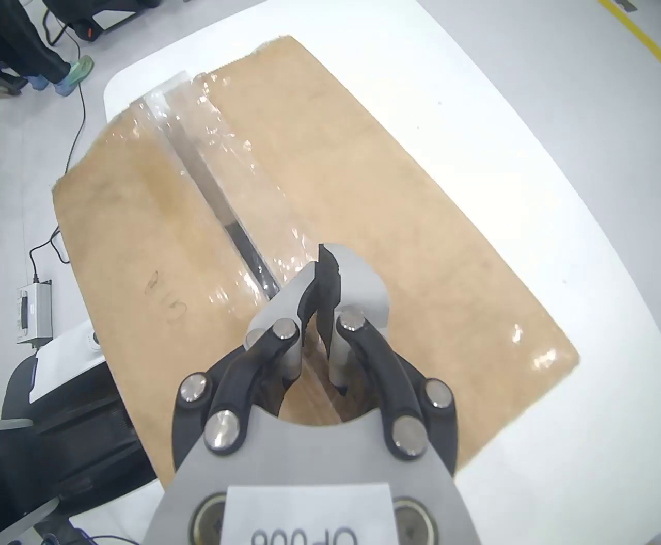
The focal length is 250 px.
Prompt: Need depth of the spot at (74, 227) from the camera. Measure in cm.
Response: 18.0

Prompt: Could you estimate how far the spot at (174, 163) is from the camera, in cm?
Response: 16.9

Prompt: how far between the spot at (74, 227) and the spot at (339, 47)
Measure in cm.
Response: 44.9

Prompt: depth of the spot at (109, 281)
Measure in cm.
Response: 16.5

